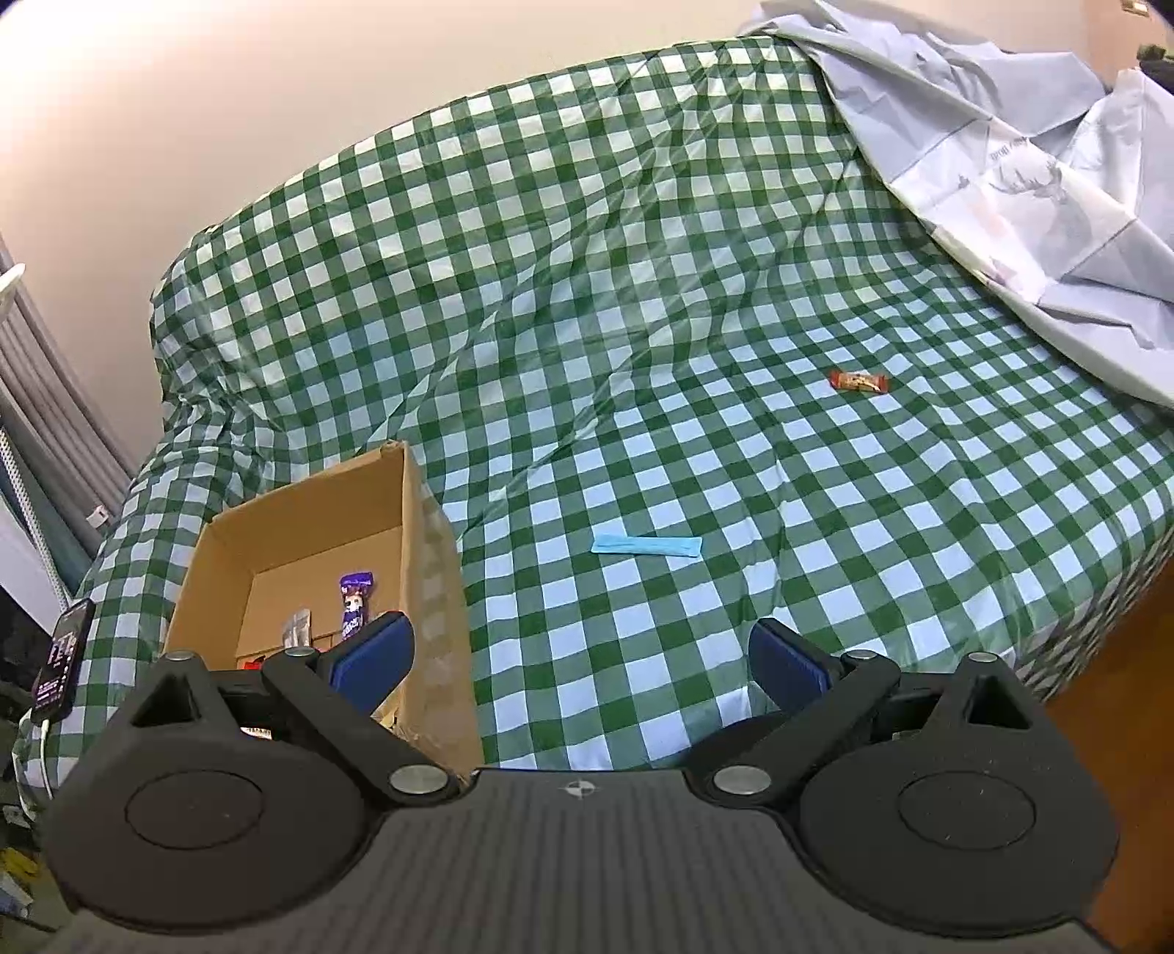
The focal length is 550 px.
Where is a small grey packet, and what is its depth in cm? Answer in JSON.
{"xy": [296, 626], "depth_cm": 50.7}
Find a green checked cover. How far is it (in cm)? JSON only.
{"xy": [588, 256], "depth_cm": 69.0}
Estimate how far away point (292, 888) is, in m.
0.04
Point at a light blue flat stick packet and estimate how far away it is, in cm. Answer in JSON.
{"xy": [646, 544], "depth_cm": 52.2}
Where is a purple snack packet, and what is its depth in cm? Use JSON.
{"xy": [352, 605], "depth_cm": 49.0}
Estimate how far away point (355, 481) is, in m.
0.55
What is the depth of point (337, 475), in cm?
54.4
